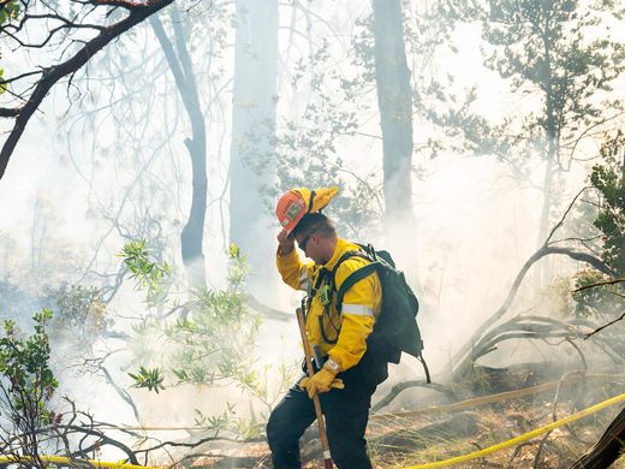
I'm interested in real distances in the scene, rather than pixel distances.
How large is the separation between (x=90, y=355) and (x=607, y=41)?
11.6m

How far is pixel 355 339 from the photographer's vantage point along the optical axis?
4.33 meters

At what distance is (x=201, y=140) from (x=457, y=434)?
573 inches

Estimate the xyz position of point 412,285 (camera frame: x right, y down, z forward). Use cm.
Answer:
(209, 107, 1485)

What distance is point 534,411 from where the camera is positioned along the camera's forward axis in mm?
6823

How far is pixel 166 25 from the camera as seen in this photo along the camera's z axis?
28449mm

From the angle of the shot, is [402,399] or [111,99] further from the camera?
[111,99]

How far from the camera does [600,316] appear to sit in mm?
7890

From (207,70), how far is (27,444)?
25538 millimetres

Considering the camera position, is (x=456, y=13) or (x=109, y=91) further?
(x=109, y=91)

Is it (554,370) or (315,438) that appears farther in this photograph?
(554,370)

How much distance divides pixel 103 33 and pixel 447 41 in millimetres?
17840

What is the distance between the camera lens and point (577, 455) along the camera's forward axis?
5.30m

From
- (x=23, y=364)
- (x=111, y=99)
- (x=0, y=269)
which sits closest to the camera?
(x=23, y=364)

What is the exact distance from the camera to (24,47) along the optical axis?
10.7 feet

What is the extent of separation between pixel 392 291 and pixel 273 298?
16.9m

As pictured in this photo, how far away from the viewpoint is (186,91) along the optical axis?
19.4m

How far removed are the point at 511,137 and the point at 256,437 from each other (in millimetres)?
11232

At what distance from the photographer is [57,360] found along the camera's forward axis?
1833cm

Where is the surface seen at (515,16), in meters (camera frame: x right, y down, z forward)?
(3.83, -4.10, 13.82)

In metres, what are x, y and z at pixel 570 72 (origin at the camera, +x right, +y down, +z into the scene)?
(4.59, -2.86, 12.92)

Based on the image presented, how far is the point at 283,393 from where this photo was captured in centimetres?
778

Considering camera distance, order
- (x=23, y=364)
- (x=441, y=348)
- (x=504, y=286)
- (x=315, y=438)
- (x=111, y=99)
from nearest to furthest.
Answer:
(x=23, y=364)
(x=315, y=438)
(x=441, y=348)
(x=504, y=286)
(x=111, y=99)
